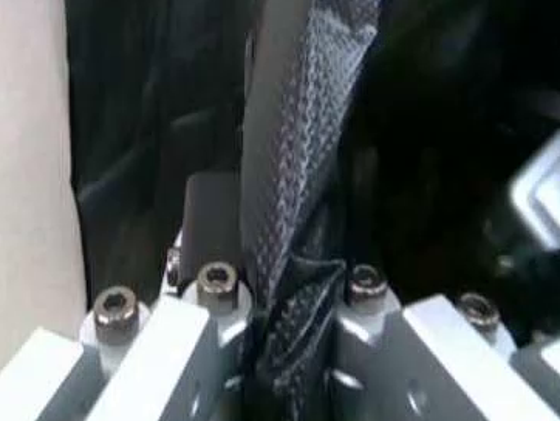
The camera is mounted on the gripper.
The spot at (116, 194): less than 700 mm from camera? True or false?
True.
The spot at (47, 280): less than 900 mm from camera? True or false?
True.
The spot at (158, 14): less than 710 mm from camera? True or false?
True.
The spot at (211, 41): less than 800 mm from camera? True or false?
True.
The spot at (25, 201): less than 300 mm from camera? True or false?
False.
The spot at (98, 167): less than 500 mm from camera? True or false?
True.
